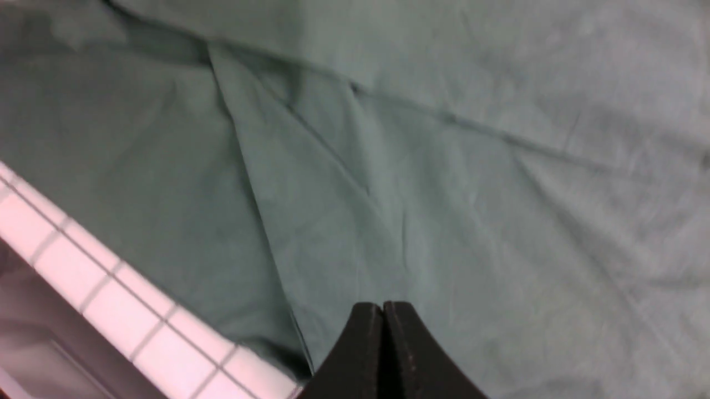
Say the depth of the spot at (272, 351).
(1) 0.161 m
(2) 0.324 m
(2)
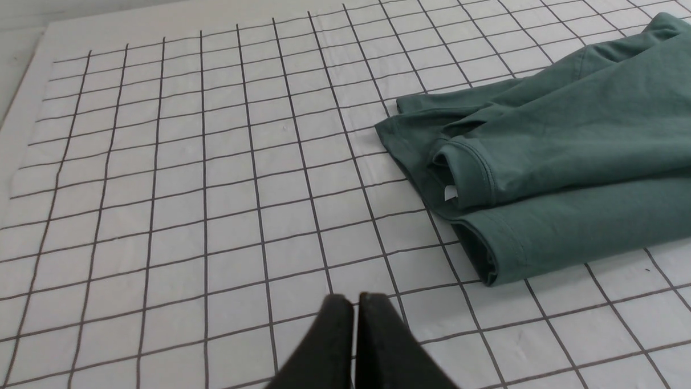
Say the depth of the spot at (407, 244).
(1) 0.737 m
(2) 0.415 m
(2)
